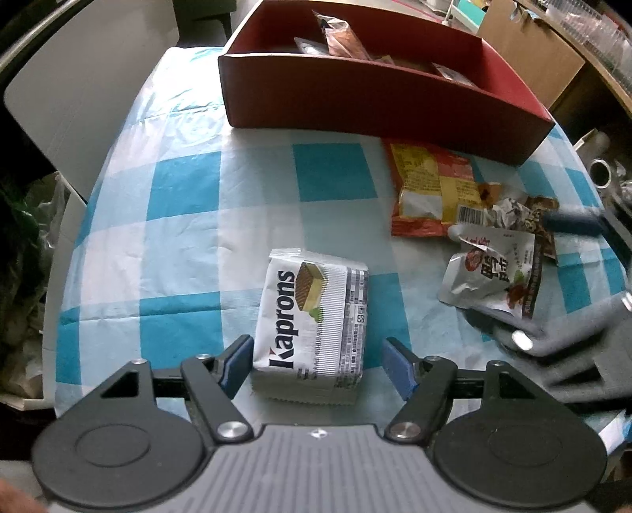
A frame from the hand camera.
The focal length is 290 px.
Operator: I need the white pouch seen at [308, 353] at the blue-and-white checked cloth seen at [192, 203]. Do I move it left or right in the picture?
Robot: Left.
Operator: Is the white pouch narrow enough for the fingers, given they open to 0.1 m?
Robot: Yes.
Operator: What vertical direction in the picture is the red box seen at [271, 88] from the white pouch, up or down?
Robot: Up.
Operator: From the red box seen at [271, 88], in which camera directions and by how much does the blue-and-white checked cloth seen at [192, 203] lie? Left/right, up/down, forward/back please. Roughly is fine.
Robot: Left by 0.05 m, down by 0.09 m, forward by 0.01 m.
